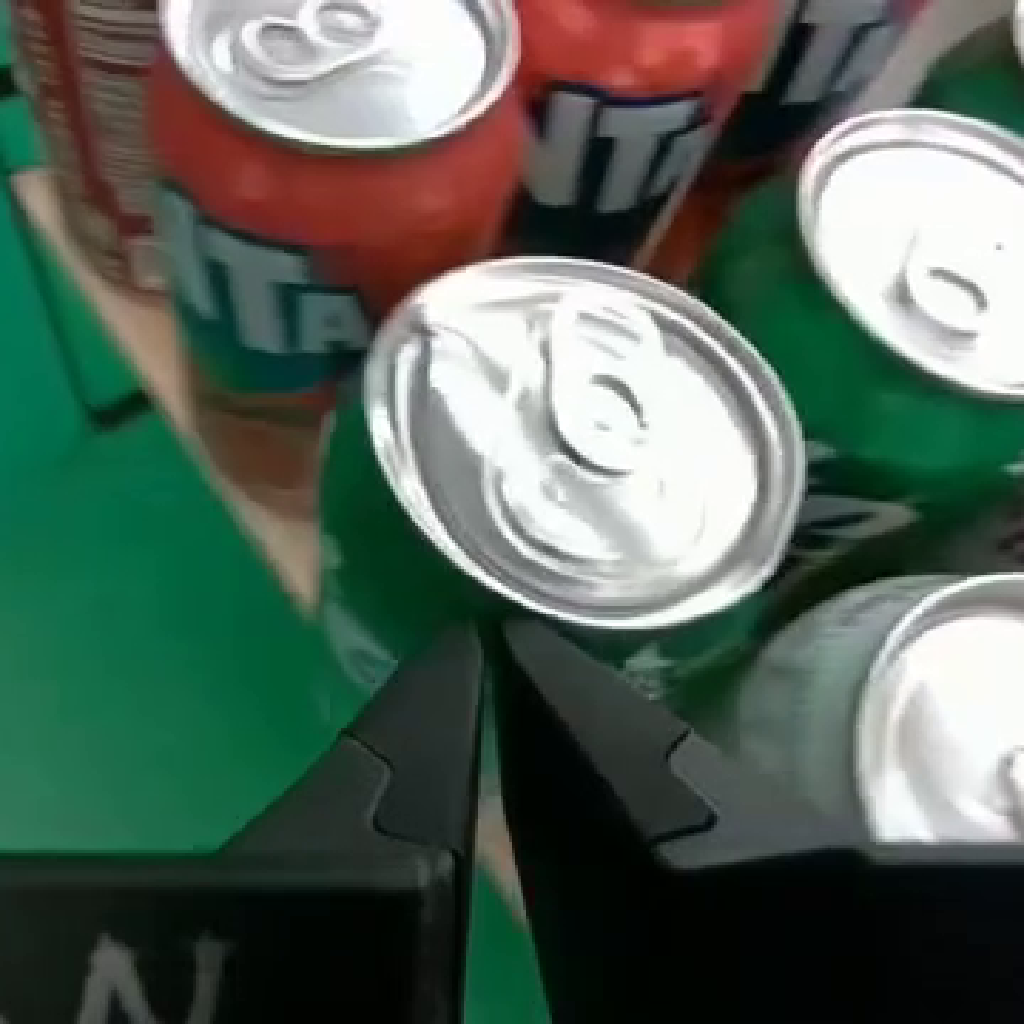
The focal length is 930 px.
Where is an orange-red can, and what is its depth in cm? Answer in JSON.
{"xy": [337, 112], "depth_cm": 13.3}
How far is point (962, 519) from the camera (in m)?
0.153
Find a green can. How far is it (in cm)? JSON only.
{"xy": [923, 274], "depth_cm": 13.2}
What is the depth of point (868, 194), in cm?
13.8
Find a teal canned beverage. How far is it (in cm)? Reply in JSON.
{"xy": [979, 709], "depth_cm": 10.6}
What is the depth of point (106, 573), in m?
0.376
